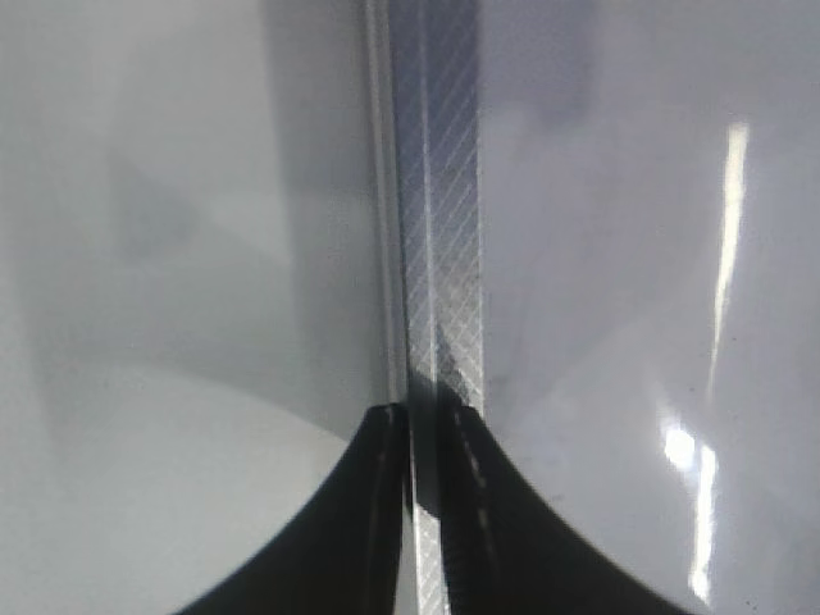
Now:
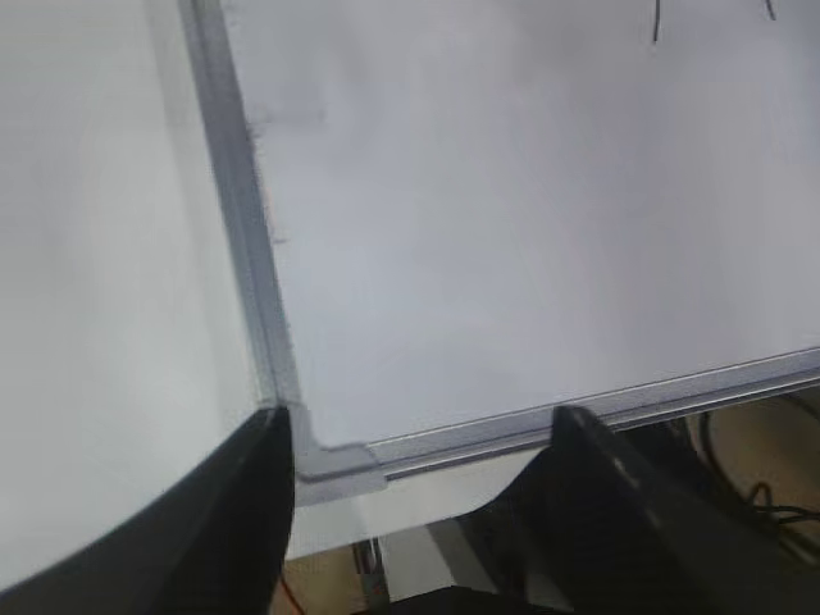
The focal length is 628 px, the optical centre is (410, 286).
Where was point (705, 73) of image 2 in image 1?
out of view
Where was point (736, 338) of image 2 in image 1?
out of view
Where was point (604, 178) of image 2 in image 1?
out of view
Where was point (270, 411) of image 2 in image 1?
on the gripper
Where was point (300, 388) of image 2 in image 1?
out of view
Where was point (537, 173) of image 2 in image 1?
out of view
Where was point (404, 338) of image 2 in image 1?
out of view
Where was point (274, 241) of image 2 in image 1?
out of view
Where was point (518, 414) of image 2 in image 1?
out of view
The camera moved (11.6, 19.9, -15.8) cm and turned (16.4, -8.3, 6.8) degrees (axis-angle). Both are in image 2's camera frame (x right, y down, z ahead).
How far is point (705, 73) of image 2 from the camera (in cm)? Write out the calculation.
In image 1: out of view, so can't triangulate
Depth by eye ≈ 30.3 cm
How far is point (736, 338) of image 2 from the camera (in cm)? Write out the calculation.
In image 1: out of view, so can't triangulate
Depth by eye ≈ 30.1 cm
